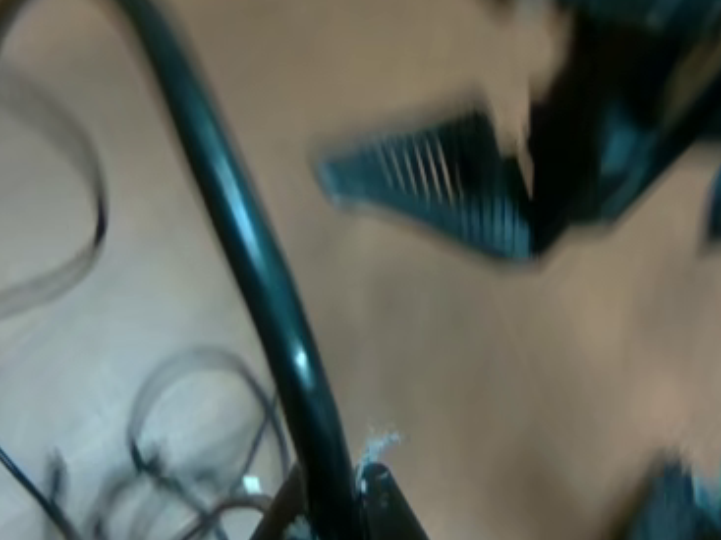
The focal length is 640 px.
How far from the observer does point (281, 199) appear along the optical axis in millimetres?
599

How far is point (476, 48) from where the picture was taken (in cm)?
75.9

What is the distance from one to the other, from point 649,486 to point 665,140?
0.534 metres

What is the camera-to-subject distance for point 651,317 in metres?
0.704

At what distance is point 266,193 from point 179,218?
8.4 centimetres

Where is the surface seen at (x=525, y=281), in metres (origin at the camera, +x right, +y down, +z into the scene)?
(0.170, 0.012, 0.663)

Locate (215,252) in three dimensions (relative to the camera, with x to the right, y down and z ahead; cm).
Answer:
(-12.7, -1.6, 55.8)

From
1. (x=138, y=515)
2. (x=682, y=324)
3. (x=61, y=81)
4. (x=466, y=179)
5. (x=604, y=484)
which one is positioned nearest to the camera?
(x=466, y=179)

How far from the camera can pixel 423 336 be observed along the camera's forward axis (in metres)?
0.600

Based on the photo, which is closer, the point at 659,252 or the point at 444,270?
the point at 444,270

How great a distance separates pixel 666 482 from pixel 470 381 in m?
0.214

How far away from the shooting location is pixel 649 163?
0.189 metres

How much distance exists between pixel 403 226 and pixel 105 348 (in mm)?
298

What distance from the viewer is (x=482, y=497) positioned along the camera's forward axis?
0.564m

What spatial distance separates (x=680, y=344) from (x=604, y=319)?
0.102m

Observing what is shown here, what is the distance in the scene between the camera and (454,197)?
0.219 metres

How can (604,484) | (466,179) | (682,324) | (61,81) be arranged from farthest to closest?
(682,324) → (604,484) → (61,81) → (466,179)

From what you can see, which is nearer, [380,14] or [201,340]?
[201,340]

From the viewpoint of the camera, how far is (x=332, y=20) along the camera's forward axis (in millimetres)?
698

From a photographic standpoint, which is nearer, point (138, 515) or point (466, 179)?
point (466, 179)

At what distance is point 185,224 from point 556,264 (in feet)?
1.266

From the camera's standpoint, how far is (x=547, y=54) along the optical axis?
0.797 meters

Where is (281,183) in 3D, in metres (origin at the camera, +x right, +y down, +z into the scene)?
(-0.075, -0.082, 0.605)
